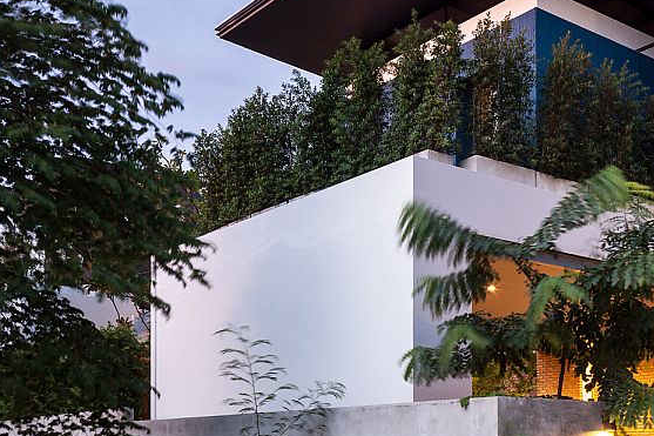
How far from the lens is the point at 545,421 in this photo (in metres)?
8.13

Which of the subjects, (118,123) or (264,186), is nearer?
(118,123)

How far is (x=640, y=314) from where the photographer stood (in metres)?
8.55

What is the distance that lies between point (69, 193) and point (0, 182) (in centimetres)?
60

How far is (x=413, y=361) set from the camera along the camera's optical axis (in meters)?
8.75

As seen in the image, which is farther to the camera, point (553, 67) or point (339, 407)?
point (553, 67)

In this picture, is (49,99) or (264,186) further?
(264,186)

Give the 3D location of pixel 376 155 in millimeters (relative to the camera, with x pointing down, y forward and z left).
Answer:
(-826, 13824, -662)

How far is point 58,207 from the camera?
9.69 meters

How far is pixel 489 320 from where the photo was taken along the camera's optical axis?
8989 mm

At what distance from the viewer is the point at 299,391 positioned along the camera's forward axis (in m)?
12.6

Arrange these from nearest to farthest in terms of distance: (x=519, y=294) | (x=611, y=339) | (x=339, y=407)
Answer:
(x=611, y=339), (x=339, y=407), (x=519, y=294)

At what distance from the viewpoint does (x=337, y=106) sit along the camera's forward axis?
14.8m

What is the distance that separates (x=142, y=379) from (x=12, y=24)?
3.64 metres

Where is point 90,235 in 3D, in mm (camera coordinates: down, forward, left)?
(163, 10107, 2183)

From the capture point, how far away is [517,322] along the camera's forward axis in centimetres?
870

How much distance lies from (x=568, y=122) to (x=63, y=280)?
6896 millimetres

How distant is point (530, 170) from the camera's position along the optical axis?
42.6 feet

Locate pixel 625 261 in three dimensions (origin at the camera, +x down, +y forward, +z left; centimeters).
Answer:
(36, 829, -243)

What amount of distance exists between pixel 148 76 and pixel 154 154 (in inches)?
28.9

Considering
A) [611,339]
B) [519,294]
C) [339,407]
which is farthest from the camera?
[519,294]

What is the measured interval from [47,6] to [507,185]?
17.9 ft

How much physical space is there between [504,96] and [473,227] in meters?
2.38
